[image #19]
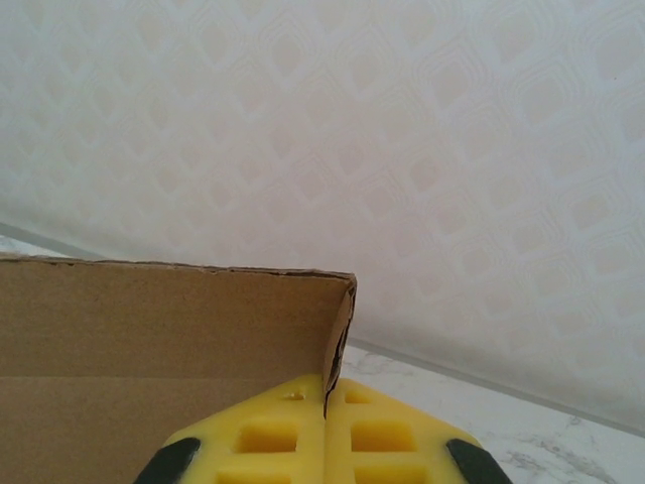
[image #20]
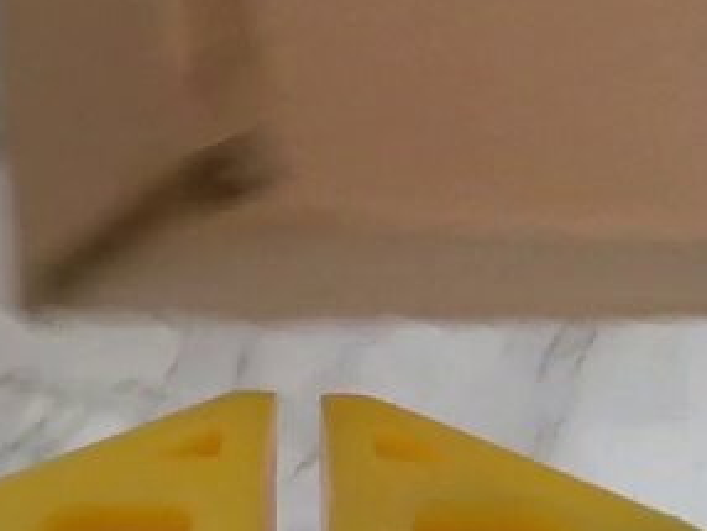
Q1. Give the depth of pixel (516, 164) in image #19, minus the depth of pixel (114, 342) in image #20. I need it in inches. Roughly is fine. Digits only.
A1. 5

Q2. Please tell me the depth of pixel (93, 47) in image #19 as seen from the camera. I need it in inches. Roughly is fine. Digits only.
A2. 14

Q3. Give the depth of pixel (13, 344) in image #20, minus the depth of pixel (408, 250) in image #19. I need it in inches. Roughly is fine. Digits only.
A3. -8

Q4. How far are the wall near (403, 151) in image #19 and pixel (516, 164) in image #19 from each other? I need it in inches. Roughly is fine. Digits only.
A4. 3

